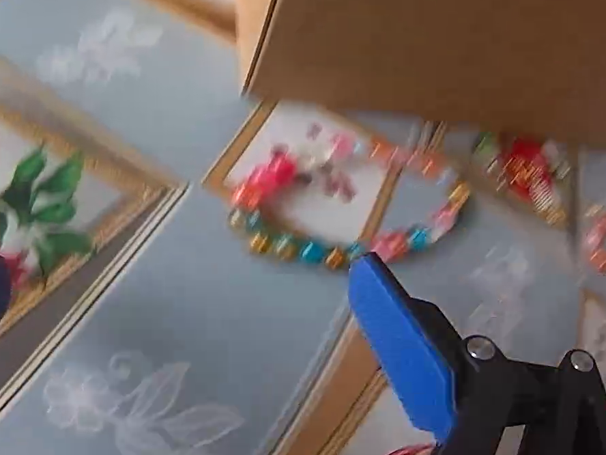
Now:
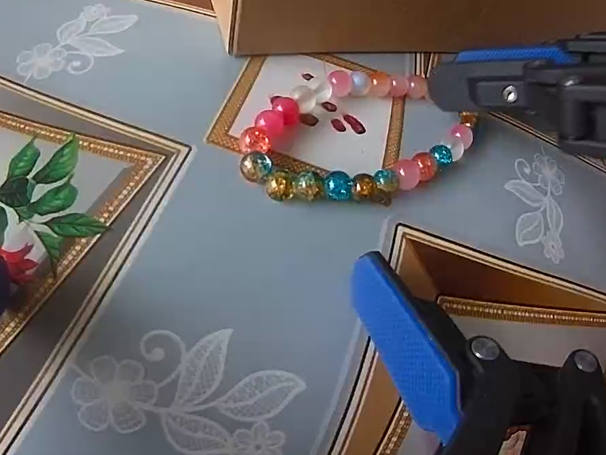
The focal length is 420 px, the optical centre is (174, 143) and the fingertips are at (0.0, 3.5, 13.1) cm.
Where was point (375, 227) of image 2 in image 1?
[338, 296]
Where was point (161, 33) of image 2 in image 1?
[182, 56]
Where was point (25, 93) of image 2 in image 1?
[40, 97]
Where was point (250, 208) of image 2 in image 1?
[230, 255]
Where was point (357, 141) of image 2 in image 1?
[344, 207]
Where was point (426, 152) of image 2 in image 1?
[405, 230]
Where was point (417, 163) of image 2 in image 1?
[392, 241]
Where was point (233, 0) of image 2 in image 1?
[257, 46]
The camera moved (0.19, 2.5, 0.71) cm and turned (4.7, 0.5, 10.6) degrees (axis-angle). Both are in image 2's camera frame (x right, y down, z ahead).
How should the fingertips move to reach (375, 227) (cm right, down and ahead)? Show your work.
Same point in image 1: (338, 296)
Lens distortion: noticeable, but triangulation still works here
Without the rotation = (338, 296) rotated by (-4.7, -0.5, -10.6) degrees = (368, 302)
Shift in y = 302 - 227 = 75 px
Pixels from centre = 302 - 143 = 159 px
Depth = (focal length * move down - pixels from centre * move ahead) / shift = (420 * 2.5 - 159 * 0.71) / 75 = (1050 - 112.89) / 75 = 937.11 / 75 = 12.5 cm
Right of the camera: about 6.6 cm
Down from the camera: about 2.8 cm
From the fingertips = (right, down, depth) - fingertips = (6.6, 2.8, 12.5) - (0.0, 3.5, 13.1) = (6.6, -0.7, -0.6) cm
Would closing now pinch that exact spot? no
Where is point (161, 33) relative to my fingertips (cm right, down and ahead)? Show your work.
Same point in image 1: (182, 56)
Lens distortion: small
Without the rotation = (182, 56) rotated by (-4.7, -0.5, -10.6) degrees = (165, 92)
Shift in y = 92 - 33 = 59 px
Pixels from centre = 92 - 143 = -51 px
Depth = (focal length * move down - pixels from centre * move ahead) / shift = (420 * 2.5 - (-51) * 0.71) / 59 = (1050 - (-36.21)) / 59 = 1086.21 / 59 = 18.4 cm
Right of the camera: about -0.6 cm
Down from the camera: about -5.0 cm
From the fingertips = (right, down, depth) - fingertips = (-0.6, -5.0, 18.4) - (0.0, 3.5, 13.1) = (-0.6, -8.5, 5.3) cm
Would closing now pinch that exact spot? no
